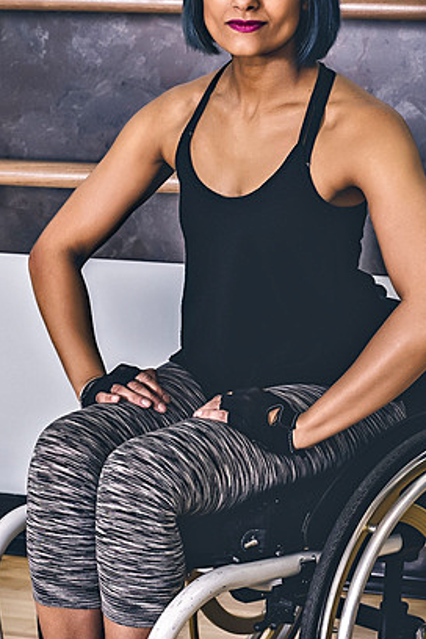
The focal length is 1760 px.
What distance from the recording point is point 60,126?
114 inches

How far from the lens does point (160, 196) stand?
2.84 meters

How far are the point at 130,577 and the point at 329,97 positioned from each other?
0.62 meters

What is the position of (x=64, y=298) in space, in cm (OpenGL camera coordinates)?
(-19, 3, -221)

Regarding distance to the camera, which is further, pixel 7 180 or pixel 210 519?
pixel 7 180

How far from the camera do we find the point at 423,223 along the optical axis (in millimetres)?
1989

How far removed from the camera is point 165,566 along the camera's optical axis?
1.86 metres

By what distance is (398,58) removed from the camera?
2.70m

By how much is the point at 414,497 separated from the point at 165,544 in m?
0.27

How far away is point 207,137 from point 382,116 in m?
0.22

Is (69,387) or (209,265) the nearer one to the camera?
(209,265)

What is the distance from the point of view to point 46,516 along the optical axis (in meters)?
1.95

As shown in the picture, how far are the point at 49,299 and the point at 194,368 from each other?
21 centimetres

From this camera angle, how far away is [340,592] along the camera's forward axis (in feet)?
5.97

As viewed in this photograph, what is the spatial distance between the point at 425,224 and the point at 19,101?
1109 millimetres

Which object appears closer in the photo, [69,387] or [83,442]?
[83,442]

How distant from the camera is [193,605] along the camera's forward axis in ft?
5.93

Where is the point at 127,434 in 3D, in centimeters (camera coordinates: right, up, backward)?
(-10, -13, -204)

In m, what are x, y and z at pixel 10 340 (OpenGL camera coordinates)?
(-0.35, -0.04, -3.00)

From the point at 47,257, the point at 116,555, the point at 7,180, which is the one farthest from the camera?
the point at 7,180

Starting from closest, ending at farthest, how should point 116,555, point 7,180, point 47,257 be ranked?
point 116,555, point 47,257, point 7,180

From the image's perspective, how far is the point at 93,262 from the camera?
9.63ft

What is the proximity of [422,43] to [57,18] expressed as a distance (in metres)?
0.60
